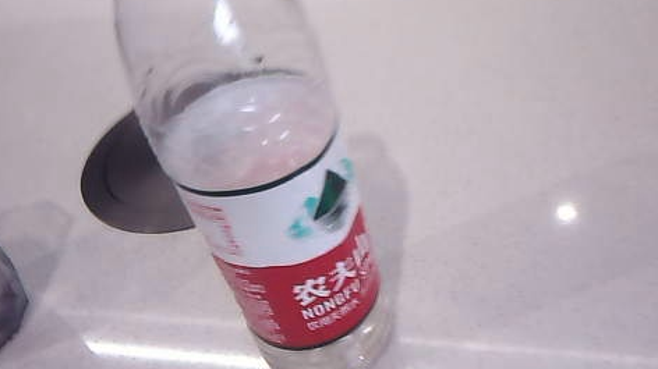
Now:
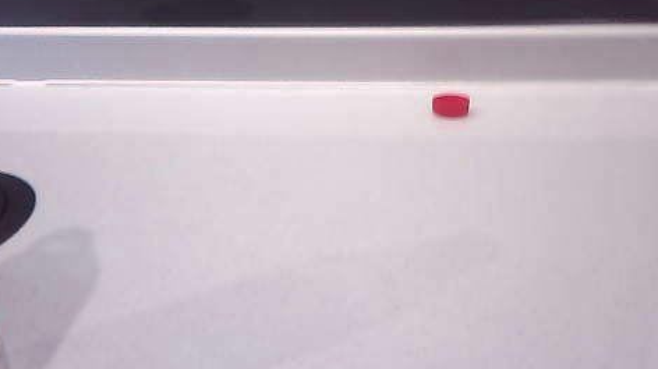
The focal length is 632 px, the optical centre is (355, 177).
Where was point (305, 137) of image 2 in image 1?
[552, 2]
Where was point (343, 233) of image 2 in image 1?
[632, 126]
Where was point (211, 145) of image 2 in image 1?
[455, 24]
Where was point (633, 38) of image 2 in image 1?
out of view
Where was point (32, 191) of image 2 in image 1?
hidden
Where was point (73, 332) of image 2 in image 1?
[408, 245]
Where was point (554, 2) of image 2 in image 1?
out of view
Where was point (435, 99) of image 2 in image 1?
out of view
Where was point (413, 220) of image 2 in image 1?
out of view
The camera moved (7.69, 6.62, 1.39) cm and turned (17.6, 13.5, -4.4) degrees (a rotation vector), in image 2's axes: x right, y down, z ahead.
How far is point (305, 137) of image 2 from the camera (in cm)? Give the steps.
Match in image 1: (552, 2)
Lens distortion: small
With the camera's turn undone = (552, 2) rotated by (-17.6, -13.5, 4.4) degrees = (397, 213)
Disparity in x = 397 − 305 = 92 px
Pixels from centre = 397 − 355 = 42 px
Depth = (focal length × move right − pixels from centre × move ahead) / disparity = (632 × 7.69 − 42 × 1.39) / 92 = (4860.08 − 58.38) / 92 = 4801.7 / 92 = 52.2 cm
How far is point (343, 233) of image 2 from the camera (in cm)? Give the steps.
Match in image 1: (632, 126)
Lens distortion: small
With the camera's turn undone = (632, 126) rotated by (-17.6, -13.5, 4.4) degrees = (468, 335)
Disparity in x = 468 − 343 = 125 px
Pixels from centre = 468 − 355 = 113 px
Depth = (focal length × move right − pixels from centre × move ahead) / disparity = (632 × 7.69 − 113 × 1.39) / 125 = (4860.08 − 157.07) / 125 = 4703.01 / 125 = 37.6 cm
